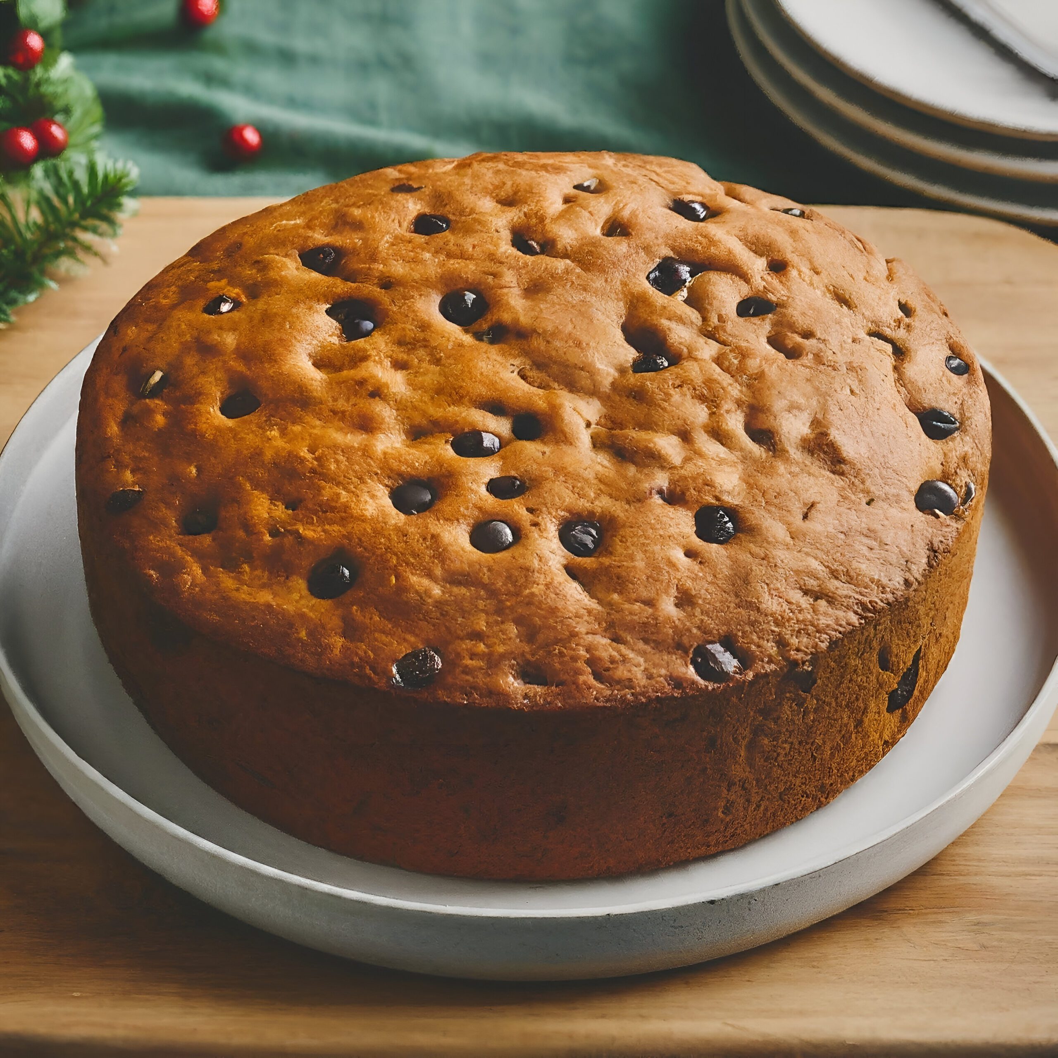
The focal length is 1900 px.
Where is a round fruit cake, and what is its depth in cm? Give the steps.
Pixel: (534, 509)
Opposite edges: (84, 522), (979, 503)
Apparent span = √((979 − 84)² + (522 − 503)²) = 895 px
True span ≈ 20.5 cm
Distance = focal length × true span ÷ apparent span = 1900 × 20.5 ÷ 895 = 43.5 cm
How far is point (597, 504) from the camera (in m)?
0.430
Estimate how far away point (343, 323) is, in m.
0.473
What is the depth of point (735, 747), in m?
0.416
